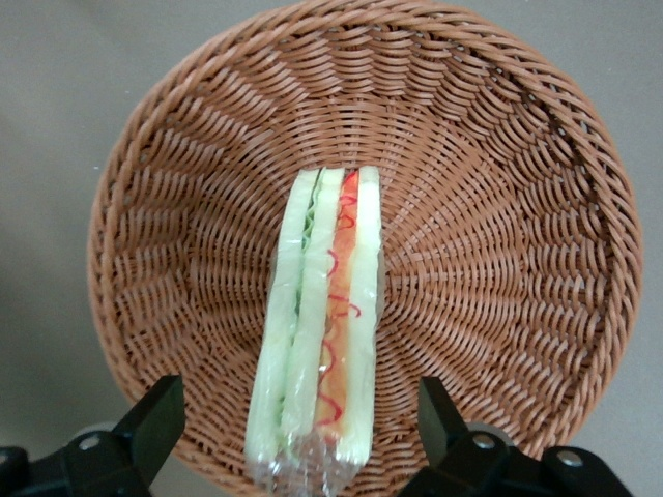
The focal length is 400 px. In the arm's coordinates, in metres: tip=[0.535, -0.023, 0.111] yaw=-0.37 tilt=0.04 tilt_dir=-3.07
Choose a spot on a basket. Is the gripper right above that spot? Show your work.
Basket: pixel (186, 208)
Spot straight below the gripper: (304, 382)
Error right in the image ≈ -0.082 m
Error up in the image ≈ 0.065 m
Image right, in the arm's axes = (cos(yaw), sin(yaw)) = (cos(-0.37), sin(-0.37)) = (0.932, -0.362)
Image up, in the arm's axes = (-sin(yaw), cos(yaw)) = (0.362, 0.932)
Move = error right × image right + error up × image up = -0.082 × (0.932, -0.362) + 0.065 × (0.362, 0.932) = (-0.053, 0.090) m
Target = tip + move = (0.535, -0.023) + (-0.053, 0.090) = (0.482, 0.067) m
Distance to move = √((-0.053)² + 0.090²) = 0.104 m
Lined up (within 0.02 m)? 0.104 ≥ 0.02, so no
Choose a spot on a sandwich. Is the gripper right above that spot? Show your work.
Sandwich: pixel (322, 312)
Spot straight below the gripper: (304, 382)
Error right in the image ≈ 0.006 m
Error up in the image ≈ 0.023 m
Image right, in the arm's axes = (cos(yaw), sin(yaw)) = (cos(-0.37), sin(-0.37)) = (0.932, -0.362)
Image up, in the arm's axes = (-sin(yaw), cos(yaw)) = (0.362, 0.932)
Move = error right × image right + error up × image up = 0.006 × (0.932, -0.362) + 0.023 × (0.362, 0.932) = (0.014, 0.019) m
Target = tip + move = (0.535, -0.023) + (0.014, 0.019) = (0.549, -0.004) m
Distance to move = √(0.014² + 0.019²) = 0.024 m
Lined up (within 0.02 m)? 0.024 ≥ 0.02, so no
